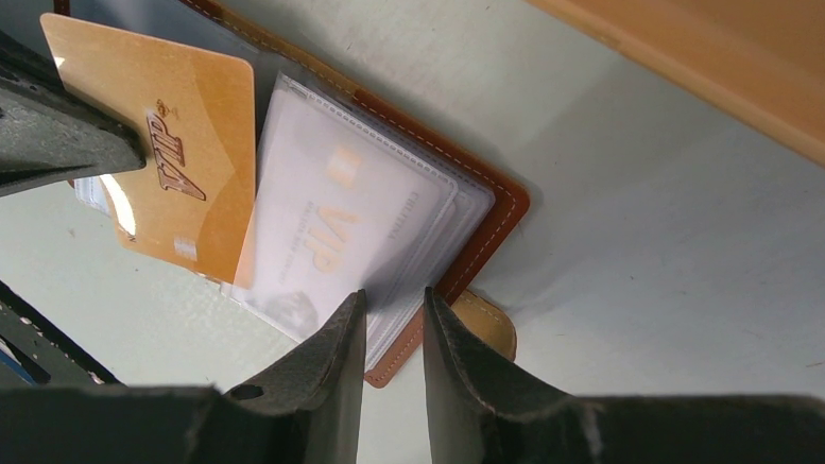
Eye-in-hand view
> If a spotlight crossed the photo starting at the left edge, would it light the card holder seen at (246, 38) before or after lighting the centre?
before
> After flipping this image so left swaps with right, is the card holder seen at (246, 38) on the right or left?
right
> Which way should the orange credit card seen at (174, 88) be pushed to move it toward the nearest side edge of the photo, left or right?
left
